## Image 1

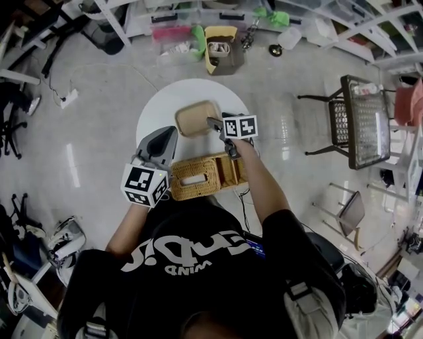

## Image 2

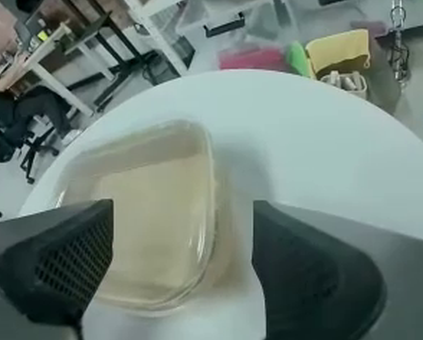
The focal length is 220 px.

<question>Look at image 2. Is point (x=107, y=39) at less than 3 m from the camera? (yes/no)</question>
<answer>Yes</answer>
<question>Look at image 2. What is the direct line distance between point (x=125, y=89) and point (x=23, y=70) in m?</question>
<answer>Looks like 0.90 m.</answer>
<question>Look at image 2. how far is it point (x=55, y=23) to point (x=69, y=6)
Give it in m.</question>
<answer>roughly 0.69 m</answer>
